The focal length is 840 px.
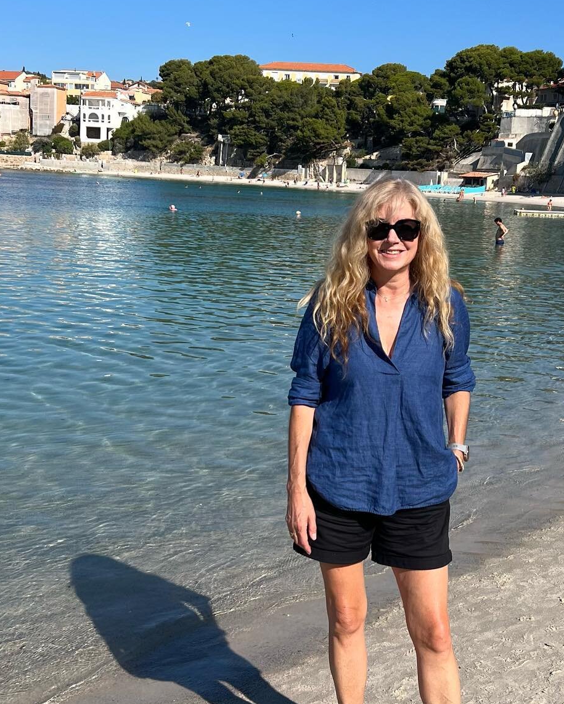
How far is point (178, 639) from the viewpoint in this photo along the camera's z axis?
14.7 ft

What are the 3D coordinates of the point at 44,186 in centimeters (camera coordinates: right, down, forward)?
(-2238, -1568, 8031)

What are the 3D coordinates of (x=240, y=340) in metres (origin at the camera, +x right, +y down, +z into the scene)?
(-0.63, -0.19, 13.00)

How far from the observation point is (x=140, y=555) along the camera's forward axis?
553cm

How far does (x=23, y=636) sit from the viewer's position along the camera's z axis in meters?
4.54

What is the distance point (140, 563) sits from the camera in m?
5.42

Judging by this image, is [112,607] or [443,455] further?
[112,607]

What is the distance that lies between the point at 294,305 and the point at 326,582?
13961 mm

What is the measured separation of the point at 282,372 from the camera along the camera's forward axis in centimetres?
1089

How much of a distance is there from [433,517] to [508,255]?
2730cm

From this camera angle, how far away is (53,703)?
3903mm

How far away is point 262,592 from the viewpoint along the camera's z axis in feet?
16.4

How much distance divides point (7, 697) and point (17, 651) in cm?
44

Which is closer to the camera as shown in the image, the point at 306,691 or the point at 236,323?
the point at 306,691

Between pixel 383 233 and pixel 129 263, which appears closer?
pixel 383 233

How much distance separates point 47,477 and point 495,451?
394cm

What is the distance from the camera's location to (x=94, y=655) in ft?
14.2

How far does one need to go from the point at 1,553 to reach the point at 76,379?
4.91 metres

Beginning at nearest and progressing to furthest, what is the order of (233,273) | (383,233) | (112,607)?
(383,233)
(112,607)
(233,273)

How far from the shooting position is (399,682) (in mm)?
3755

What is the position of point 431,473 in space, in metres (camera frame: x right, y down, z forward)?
(0.49, 0.40, 2.75)

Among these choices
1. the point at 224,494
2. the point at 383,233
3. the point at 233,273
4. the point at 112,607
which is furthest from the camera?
the point at 233,273

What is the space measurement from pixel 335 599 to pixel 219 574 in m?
2.58
